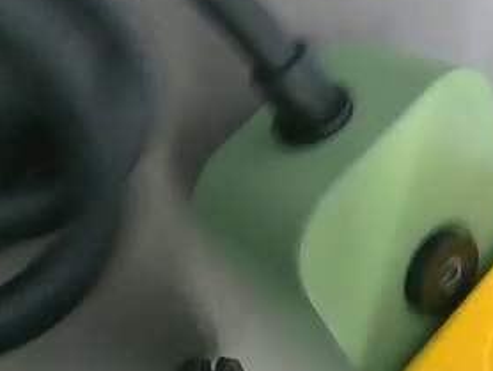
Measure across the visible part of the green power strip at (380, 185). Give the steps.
Real size ≈ 4.5 cm
Edge pixels: (285, 287), (483, 78)
Apparent size = √((483 − 285)² + (287 − 78)²) = 288 px
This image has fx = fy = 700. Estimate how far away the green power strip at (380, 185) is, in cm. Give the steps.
Depth = focal length × real size ÷ apparent size = 700 × 4.5 ÷ 288 = 10.9 cm
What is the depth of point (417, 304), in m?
0.116
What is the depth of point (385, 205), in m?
0.106
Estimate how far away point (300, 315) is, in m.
0.114
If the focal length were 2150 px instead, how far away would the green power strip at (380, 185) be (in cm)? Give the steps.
Depth = focal length × real size ÷ apparent size = 2150 × 4.5 ÷ 288 = 33.6 cm
